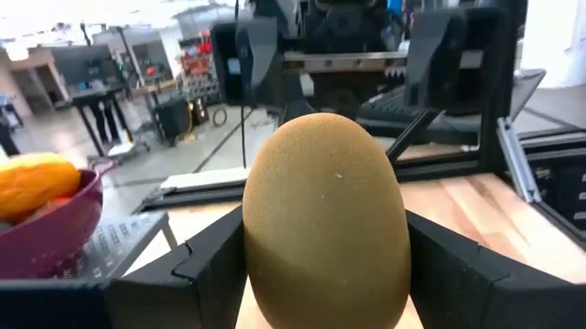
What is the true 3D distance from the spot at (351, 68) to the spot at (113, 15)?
5.45 metres

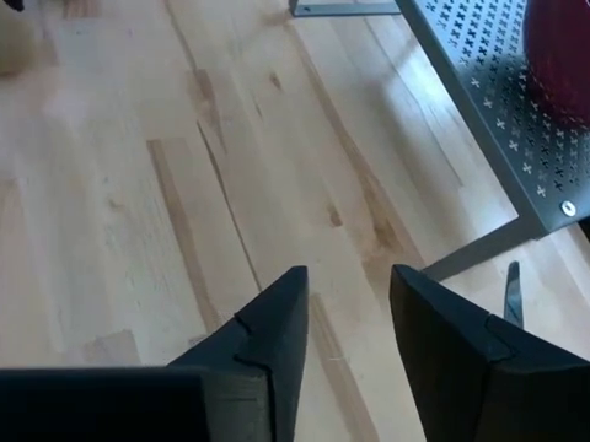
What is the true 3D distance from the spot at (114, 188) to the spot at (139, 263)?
0.06 metres

